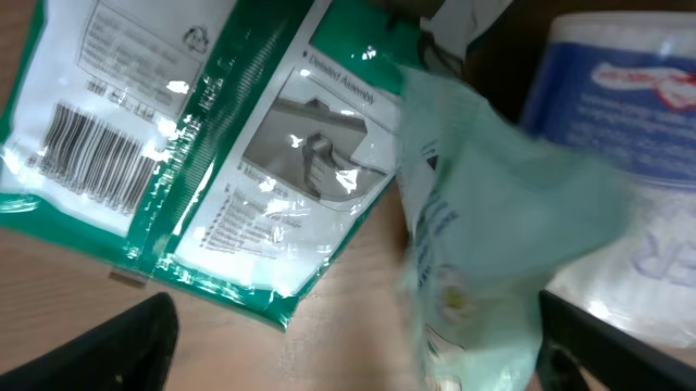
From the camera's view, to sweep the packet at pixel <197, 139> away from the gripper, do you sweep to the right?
no

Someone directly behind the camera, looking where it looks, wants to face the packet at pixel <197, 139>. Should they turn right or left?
left

